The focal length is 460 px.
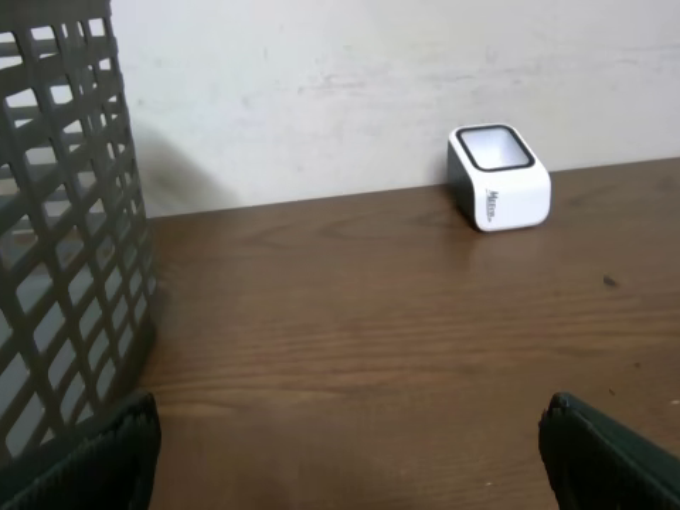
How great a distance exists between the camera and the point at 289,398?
32.5 centimetres

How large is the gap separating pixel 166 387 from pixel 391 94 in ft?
1.399

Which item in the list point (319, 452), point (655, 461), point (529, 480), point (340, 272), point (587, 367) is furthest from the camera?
point (340, 272)

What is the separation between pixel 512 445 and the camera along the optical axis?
0.278 m

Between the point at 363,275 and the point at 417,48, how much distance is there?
0.970ft

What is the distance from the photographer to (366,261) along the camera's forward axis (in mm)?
478

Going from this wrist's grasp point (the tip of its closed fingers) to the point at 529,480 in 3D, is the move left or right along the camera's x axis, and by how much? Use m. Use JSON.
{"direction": "right", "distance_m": 0.107}

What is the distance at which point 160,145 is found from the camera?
1.890 ft

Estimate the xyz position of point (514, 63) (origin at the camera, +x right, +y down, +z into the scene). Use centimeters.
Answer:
(22.1, -24.2, 57.4)

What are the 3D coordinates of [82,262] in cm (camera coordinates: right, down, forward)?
(-14.2, 0.4, 25.4)

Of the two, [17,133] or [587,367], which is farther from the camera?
[587,367]

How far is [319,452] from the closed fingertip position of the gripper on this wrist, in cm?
21.0

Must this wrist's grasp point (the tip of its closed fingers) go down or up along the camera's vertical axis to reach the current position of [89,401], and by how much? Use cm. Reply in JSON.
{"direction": "down", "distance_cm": 5.0}

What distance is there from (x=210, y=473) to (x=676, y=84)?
727mm

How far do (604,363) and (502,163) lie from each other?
25.4 cm

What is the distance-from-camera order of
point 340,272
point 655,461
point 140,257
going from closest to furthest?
point 655,461 → point 140,257 → point 340,272

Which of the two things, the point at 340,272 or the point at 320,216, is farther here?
the point at 320,216

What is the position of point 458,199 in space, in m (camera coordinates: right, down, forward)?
(0.146, -0.069, 0.565)

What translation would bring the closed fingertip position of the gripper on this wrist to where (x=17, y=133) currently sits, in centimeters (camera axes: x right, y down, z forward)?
(-13.3, -8.4, 9.4)

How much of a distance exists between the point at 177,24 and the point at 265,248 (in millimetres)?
269

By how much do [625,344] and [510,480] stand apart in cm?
15.9

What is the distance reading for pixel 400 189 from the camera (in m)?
0.637

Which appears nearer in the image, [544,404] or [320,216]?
[544,404]

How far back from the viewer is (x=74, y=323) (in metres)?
0.246

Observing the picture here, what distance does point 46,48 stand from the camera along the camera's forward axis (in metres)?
0.218

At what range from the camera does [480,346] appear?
0.355 metres

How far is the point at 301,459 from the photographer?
28.2 centimetres
